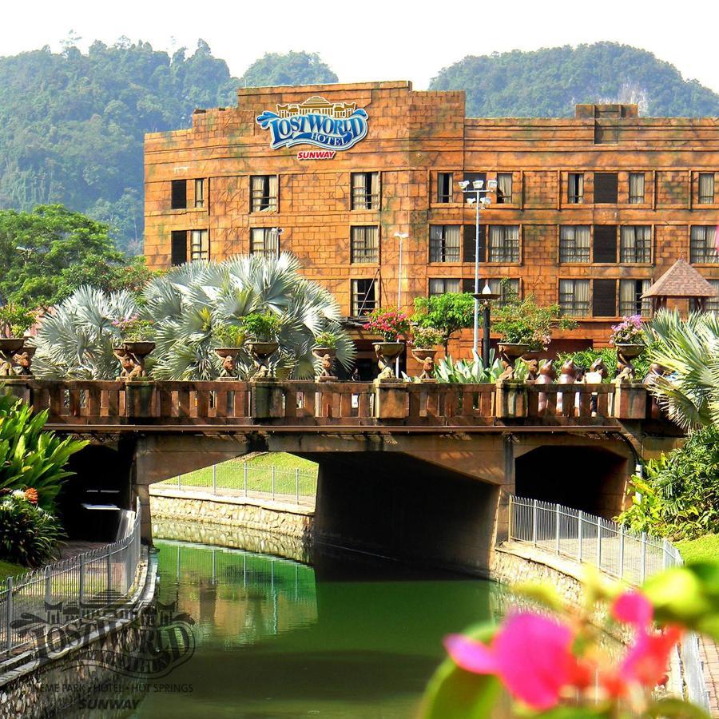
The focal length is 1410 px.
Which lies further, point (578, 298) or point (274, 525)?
point (578, 298)

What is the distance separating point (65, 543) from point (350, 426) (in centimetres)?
716

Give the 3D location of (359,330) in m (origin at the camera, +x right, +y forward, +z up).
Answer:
(-0.02, 66.56, 1.38)

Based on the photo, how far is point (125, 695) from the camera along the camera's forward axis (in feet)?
68.1

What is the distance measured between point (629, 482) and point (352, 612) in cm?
700

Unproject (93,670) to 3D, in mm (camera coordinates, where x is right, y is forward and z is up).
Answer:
(-3680, 19422, -4298)

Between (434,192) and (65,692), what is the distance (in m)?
50.6

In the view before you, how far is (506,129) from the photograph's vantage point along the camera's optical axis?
66.2m

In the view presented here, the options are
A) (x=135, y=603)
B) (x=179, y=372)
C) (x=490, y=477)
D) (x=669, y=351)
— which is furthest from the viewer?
(x=179, y=372)

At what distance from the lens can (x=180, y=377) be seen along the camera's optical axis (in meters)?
39.7

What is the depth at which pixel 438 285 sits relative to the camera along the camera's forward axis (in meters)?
67.1

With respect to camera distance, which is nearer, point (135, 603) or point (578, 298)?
point (135, 603)

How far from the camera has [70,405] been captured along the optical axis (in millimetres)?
29141

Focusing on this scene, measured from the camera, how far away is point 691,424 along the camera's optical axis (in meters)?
28.8

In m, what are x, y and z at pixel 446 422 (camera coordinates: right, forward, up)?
(1.94, 31.27, -1.39)

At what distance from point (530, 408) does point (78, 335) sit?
16.7 meters

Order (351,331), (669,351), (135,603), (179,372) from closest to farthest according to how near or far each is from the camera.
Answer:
(135,603) → (669,351) → (179,372) → (351,331)

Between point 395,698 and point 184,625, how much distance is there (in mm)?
6316

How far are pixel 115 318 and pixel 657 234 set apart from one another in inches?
1245

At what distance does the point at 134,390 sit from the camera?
2916cm

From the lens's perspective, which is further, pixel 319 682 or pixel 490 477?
pixel 490 477

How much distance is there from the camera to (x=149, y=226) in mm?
71938

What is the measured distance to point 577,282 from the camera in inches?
2645
